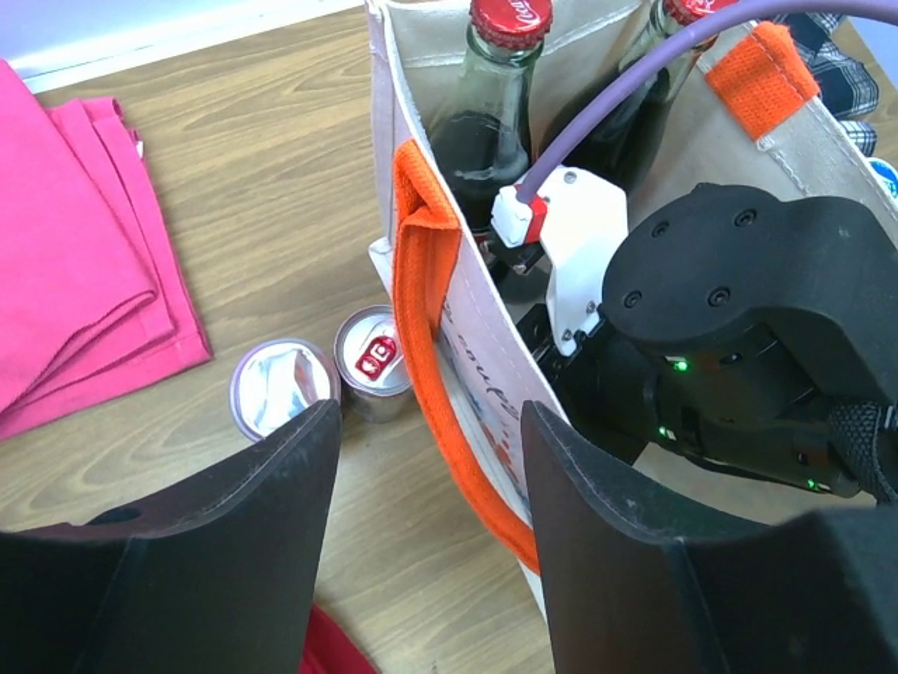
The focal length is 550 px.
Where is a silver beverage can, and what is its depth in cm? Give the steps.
Position in the image: (285, 375)
Opposite edges: (231, 406), (330, 357)
Size in pixels = sqrt((330 - 231)^2 + (406 - 357)^2) = 110 px
Real size: about 5.4 cm
Distance from the camera = focal length * real size / size in pixels = 550 * 5.4 / 110 = 27.0 cm
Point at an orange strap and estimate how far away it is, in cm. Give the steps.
Position in the image: (762, 80)
Opposite edges: (738, 44), (792, 112)
Size in pixels = sqrt((792 - 738)^2 + (112 - 44)^2) = 87 px
Real size: about 3.7 cm
Distance from the camera = focal length * real size / size in pixels = 550 * 3.7 / 87 = 23.4 cm
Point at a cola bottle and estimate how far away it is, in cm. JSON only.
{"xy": [619, 150], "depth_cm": 26.4}
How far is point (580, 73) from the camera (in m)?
0.261
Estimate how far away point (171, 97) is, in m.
0.462
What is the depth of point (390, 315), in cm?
30.8
